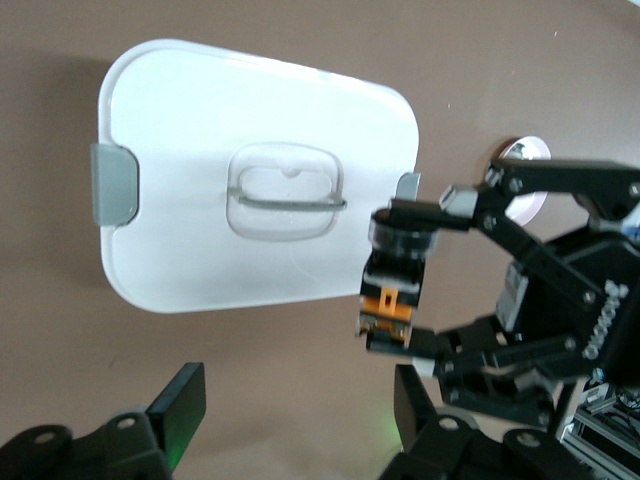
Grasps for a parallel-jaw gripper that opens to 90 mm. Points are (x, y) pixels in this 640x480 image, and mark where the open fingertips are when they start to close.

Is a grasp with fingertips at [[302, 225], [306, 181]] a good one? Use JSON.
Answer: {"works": true}

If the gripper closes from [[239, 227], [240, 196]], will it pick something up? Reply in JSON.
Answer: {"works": false, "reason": "off_balance"}

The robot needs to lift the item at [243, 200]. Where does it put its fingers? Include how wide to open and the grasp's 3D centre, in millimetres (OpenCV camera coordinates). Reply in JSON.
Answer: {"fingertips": [[291, 216], [294, 190]], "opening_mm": 27, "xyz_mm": [-30, -40, 388]}

